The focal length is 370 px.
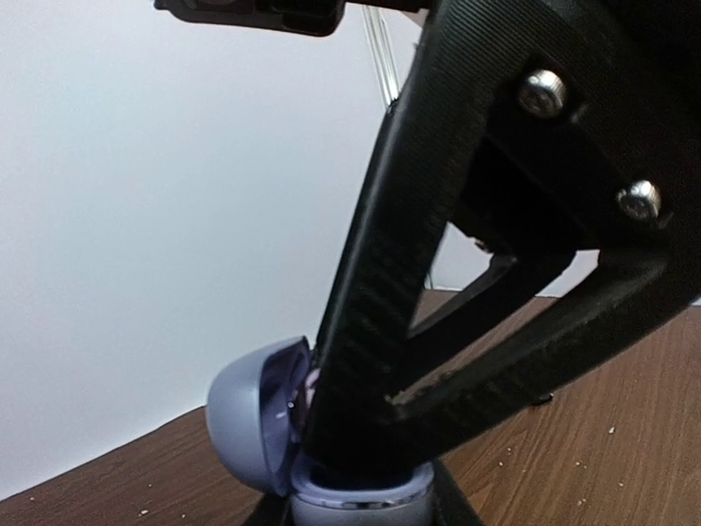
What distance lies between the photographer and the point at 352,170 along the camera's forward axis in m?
0.784

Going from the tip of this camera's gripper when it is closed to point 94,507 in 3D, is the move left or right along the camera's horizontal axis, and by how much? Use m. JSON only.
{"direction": "left", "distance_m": 0.315}

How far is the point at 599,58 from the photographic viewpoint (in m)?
0.034

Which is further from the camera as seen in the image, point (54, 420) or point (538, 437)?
point (54, 420)

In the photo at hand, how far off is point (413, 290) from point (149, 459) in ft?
1.669

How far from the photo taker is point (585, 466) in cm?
26.4

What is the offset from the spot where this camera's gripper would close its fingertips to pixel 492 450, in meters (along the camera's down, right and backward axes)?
(0.125, 0.131, -0.232)

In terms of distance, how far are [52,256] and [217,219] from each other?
0.912 feet

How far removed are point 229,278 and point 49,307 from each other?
0.300 meters

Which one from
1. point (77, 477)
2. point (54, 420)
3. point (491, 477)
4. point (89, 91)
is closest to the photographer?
point (491, 477)

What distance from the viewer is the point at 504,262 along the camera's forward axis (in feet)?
0.303

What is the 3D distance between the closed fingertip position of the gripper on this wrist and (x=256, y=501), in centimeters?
30.1

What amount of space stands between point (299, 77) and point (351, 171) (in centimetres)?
23.3

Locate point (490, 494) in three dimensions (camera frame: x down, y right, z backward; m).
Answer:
(0.194, 0.114, -0.271)

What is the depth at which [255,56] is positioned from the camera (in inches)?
23.84

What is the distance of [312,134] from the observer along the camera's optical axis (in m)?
0.708

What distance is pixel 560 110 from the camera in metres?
0.038

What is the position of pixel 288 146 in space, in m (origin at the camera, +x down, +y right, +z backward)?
(-0.244, -0.138, -0.670)

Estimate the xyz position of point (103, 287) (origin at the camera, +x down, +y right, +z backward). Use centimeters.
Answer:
(2.0, -37.6, -45.0)

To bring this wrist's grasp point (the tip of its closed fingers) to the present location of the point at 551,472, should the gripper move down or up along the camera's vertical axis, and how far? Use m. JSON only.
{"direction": "down", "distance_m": 0.129}

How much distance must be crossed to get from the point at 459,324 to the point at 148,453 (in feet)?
1.650

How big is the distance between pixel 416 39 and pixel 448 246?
517mm

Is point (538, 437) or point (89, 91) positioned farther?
point (89, 91)

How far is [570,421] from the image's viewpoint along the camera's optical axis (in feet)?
1.081

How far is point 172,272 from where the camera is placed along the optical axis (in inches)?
20.70

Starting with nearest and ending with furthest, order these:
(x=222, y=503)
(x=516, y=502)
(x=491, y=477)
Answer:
(x=516, y=502)
(x=491, y=477)
(x=222, y=503)

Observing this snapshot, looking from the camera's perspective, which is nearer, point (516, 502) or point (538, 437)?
point (516, 502)
